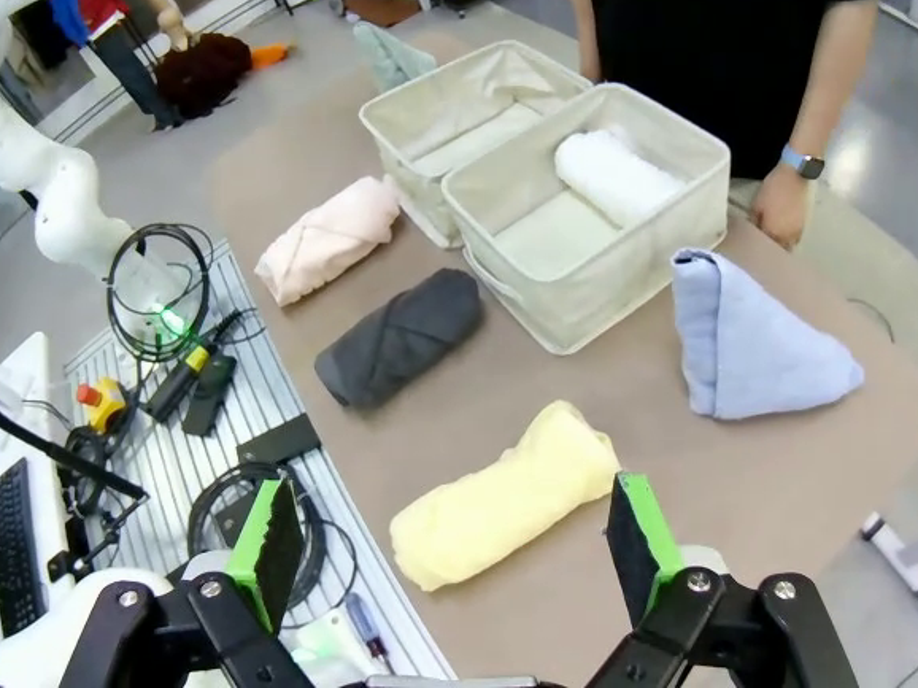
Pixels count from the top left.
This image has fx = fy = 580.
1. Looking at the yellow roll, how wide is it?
7.9 cm.
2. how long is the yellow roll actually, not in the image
22.5 cm.
